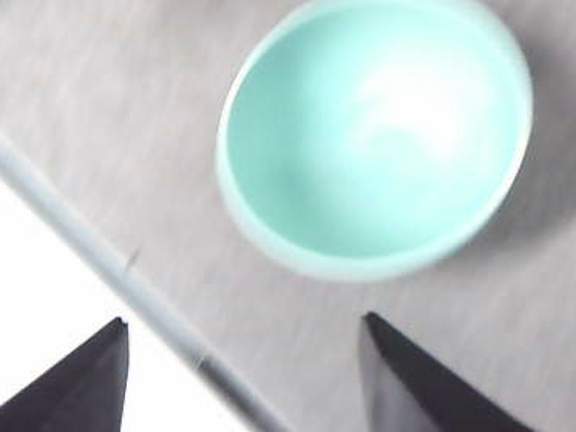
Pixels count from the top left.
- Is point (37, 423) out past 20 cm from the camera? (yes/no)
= No
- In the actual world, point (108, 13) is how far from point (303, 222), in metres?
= 0.199
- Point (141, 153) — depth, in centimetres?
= 36.7
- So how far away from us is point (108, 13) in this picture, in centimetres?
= 40.2
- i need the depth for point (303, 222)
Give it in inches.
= 11.6
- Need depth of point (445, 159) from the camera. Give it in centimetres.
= 31.0
